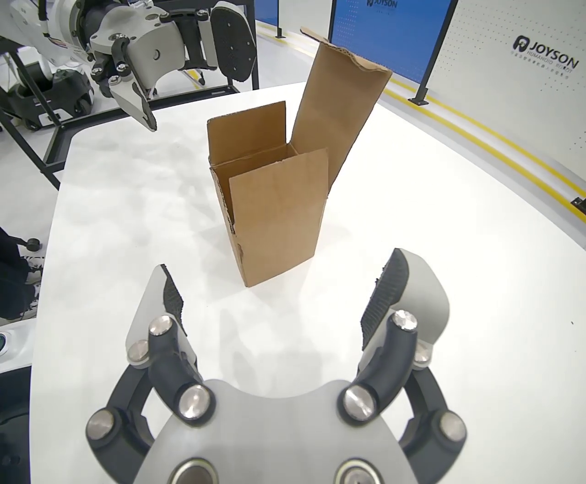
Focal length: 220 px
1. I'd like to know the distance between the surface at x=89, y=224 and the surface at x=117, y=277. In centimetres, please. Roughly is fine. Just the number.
10
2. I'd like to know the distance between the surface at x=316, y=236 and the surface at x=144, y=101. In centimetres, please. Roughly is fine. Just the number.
18
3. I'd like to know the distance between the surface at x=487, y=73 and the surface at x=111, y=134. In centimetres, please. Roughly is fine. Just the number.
225
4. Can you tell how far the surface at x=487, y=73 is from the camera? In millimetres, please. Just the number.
1366
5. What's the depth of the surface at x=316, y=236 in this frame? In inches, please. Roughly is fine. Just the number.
8
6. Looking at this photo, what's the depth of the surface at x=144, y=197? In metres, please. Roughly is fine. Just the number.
0.30
